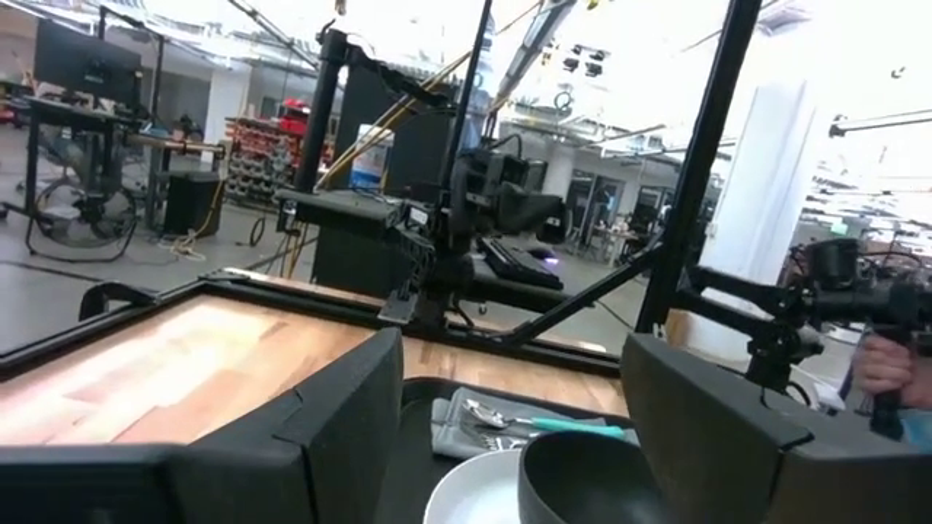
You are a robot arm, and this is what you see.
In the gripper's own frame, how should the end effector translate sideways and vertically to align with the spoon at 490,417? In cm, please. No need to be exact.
Right 1 cm / down 27 cm.
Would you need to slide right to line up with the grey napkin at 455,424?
No.
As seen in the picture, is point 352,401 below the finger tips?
Yes.
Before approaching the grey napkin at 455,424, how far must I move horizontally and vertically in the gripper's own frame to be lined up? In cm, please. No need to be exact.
Left 3 cm / down 25 cm.
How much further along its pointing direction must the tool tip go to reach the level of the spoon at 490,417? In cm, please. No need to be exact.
32 cm.
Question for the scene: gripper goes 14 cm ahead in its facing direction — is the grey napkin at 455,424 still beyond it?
Yes.
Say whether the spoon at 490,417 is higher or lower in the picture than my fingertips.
Lower.
